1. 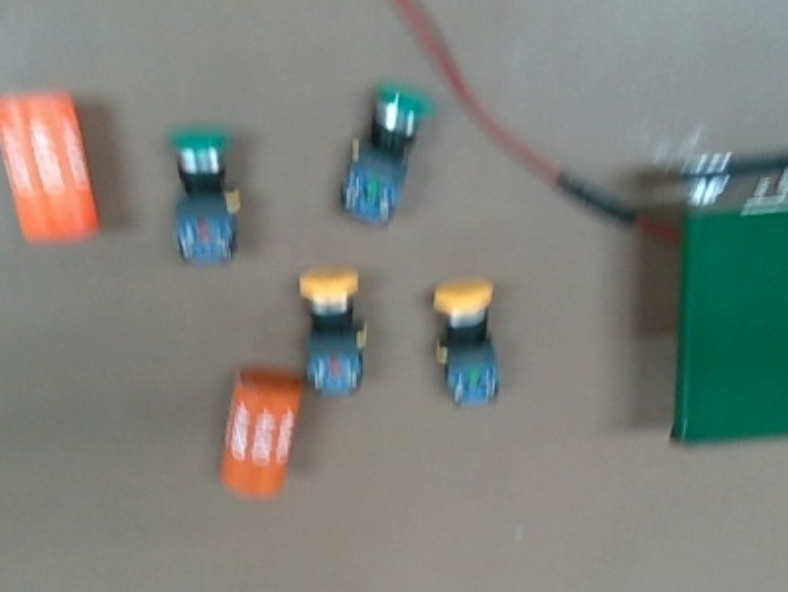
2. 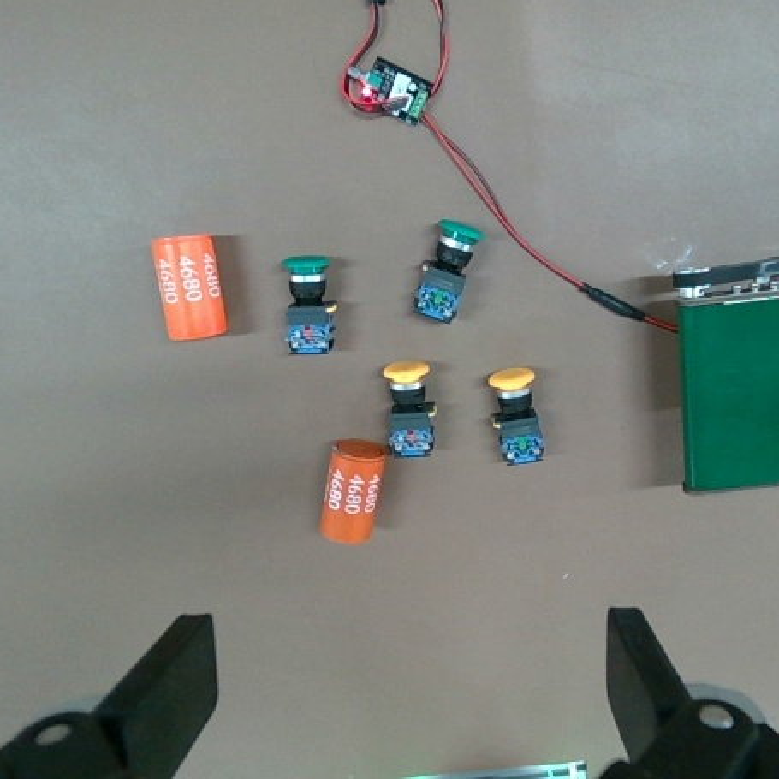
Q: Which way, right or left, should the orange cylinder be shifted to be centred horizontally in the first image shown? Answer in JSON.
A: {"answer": "right"}
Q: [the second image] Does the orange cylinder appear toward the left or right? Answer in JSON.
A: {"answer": "left"}
